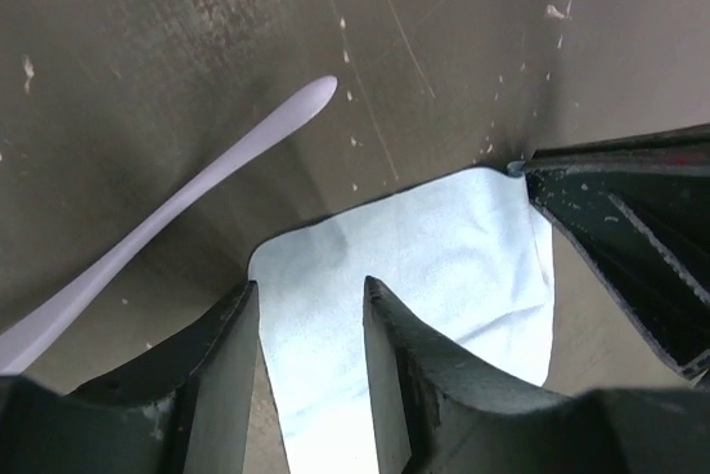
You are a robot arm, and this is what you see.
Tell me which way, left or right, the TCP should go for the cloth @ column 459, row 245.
Right
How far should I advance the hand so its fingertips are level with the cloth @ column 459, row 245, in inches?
1.4 inches
